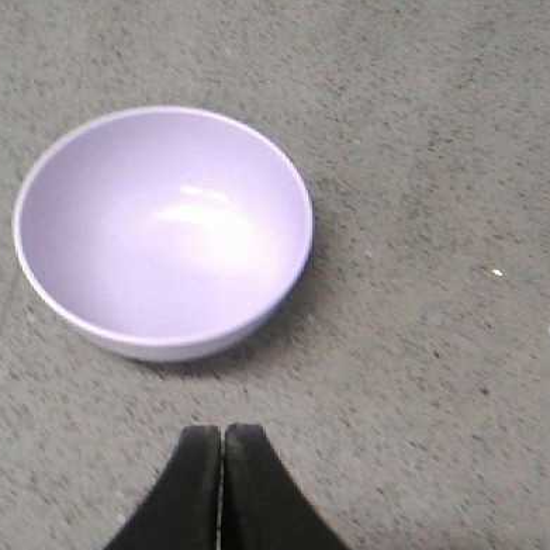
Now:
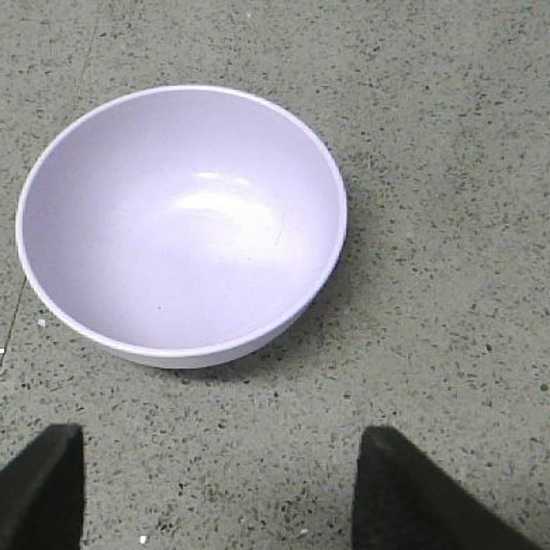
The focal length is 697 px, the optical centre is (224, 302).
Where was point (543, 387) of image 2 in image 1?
[484, 391]
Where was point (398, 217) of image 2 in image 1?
[359, 237]
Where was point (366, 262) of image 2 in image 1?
[329, 275]
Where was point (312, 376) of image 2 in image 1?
[279, 375]
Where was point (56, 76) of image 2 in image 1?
[49, 96]
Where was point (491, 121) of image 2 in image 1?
[442, 156]
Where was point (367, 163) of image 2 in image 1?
[332, 188]
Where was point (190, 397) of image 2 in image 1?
[167, 390]
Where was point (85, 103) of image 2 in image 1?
[75, 122]
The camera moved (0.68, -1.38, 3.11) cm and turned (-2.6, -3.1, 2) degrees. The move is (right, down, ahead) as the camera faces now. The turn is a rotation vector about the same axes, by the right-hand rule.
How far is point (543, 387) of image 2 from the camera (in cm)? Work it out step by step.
Match in image 1: (484, 391)
Lens distortion: small
Corrected for the turn = (484, 391) rotated by (2.6, 3.1, -2) degrees = (529, 351)
Parallax in y = 351 - 387 = -36 px
Pixels from centre = 351 - 302 = 49 px
Depth = (focal length · move down - pixels from centre · move ahead) / parallax = (697 · (-1.38) - 49 · 3.11) / (-36) = (-961.86 - 152.39) / (-36) = -1114.25 / (-36) = 31.0 cm
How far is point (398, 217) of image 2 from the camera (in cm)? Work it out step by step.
Match in image 1: (359, 237)
Lens distortion: small
Corrected for the turn = (359, 237) rotated by (2.6, 3.1, -2) degrees = (396, 199)
Parallax in y = 199 - 217 = -18 px
Pixels from centre = 199 - 302 = -103 px
Depth = (focal length · move down - pixels from centre · move ahead) / parallax = (697 · (-1.38) - (-103) · 3.11) / (-18) = (-961.86 - (-320.33)) / (-18) = -641.53 / (-18) = 35.6 cm
